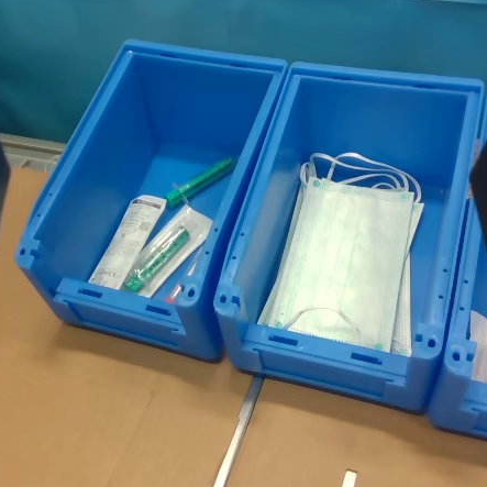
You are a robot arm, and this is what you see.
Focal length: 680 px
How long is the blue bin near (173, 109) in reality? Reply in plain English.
26.1 centimeters end to end.
